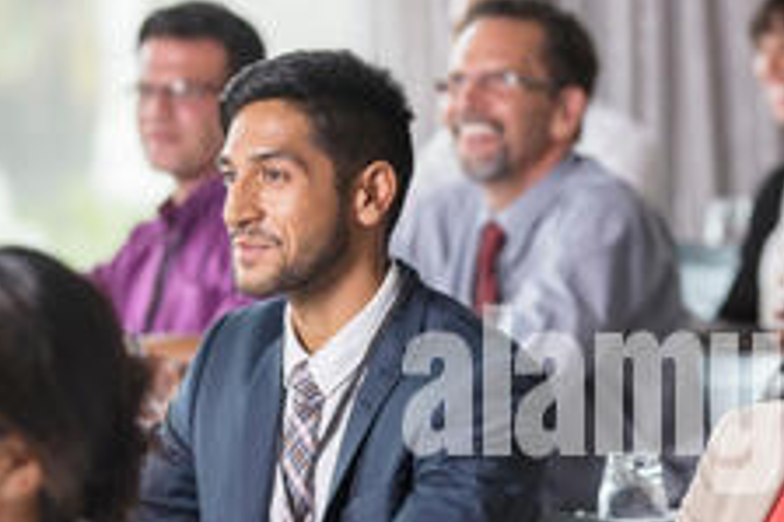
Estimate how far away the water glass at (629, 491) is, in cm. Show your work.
Edge pixels: (597, 497), (669, 497)
Actual size ≈ 11.0 cm
Size in pixels = 669 − 597 = 72 px
Focal length ≈ 2580 px
Depth = focal length × actual size / size in pixels = 2580 × 11.0 / 72 = 394.2 cm
